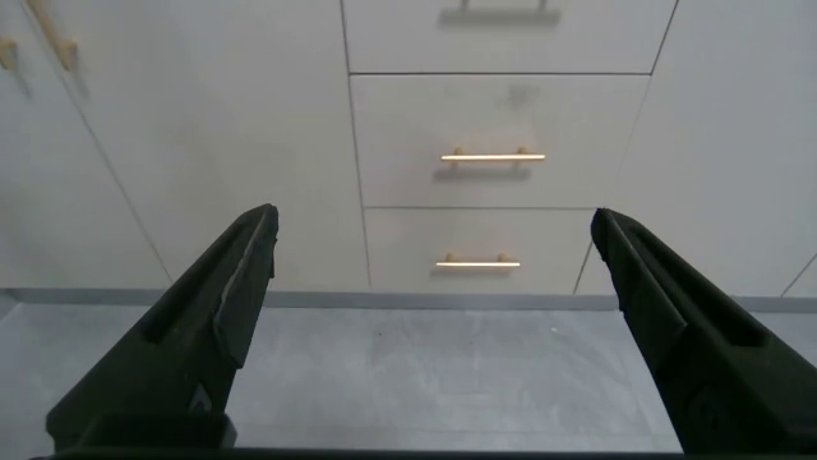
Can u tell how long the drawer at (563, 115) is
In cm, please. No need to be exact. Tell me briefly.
Around 43cm, longest side.
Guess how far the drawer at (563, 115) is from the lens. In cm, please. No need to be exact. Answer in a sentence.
I'd say 64cm.
